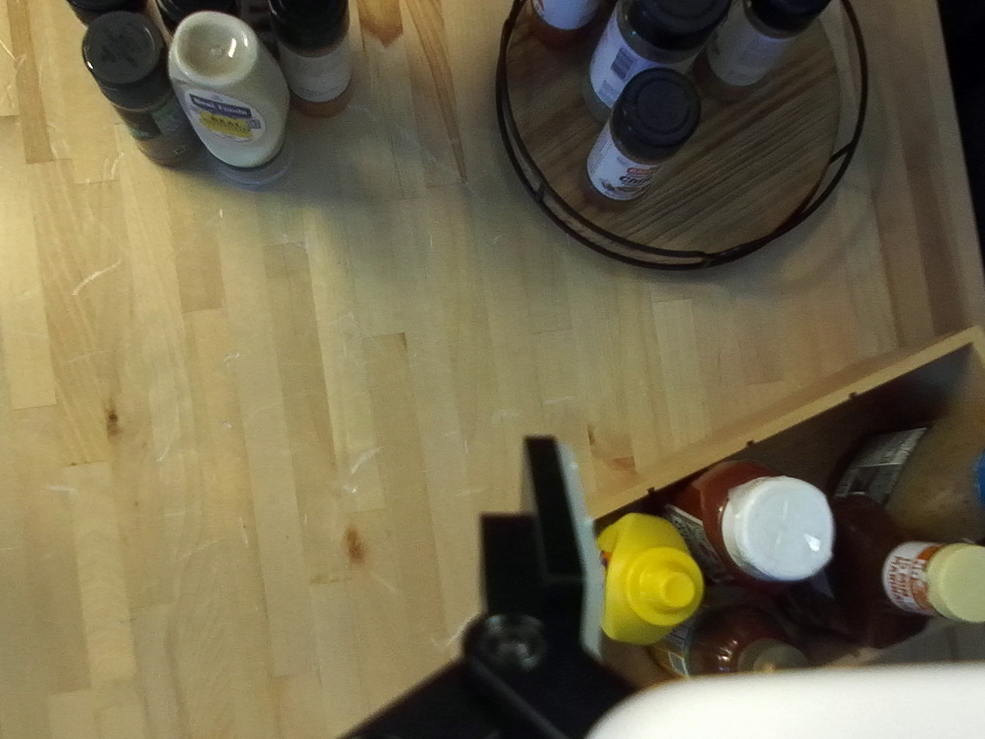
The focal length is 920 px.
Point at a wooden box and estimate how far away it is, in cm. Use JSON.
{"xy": [903, 389], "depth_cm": 55.9}
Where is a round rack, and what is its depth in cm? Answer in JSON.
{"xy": [763, 162], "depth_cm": 60.7}
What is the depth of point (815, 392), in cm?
61.2
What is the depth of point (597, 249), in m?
0.601
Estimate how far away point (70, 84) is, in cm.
59.7
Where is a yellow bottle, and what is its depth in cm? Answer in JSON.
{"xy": [652, 582], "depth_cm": 45.8}
